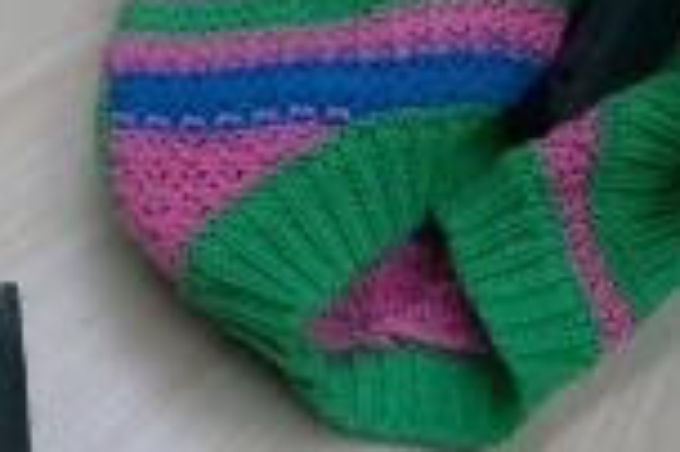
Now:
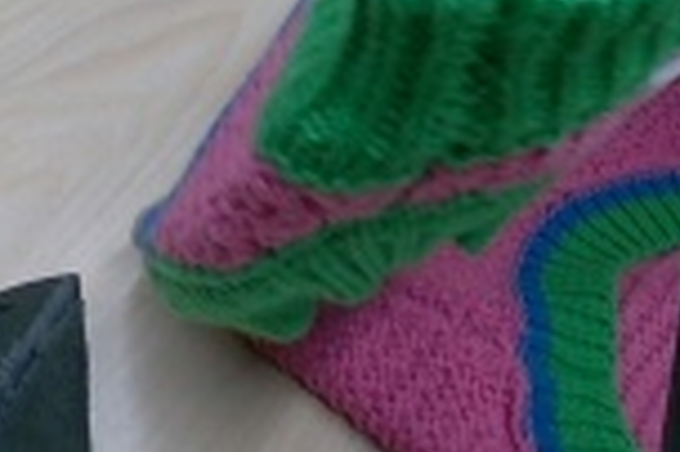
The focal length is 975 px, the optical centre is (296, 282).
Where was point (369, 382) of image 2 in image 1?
moved
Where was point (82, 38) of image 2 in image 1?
out of view
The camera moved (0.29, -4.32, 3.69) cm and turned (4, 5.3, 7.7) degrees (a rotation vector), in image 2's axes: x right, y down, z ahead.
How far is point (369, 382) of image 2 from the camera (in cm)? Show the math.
Match in image 1: it moved, so can't triangulate
Estimated depth ≈ 19.0 cm
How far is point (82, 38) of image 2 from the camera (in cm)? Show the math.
Match in image 1: out of view, so can't triangulate
Estimated depth ≈ 26.8 cm
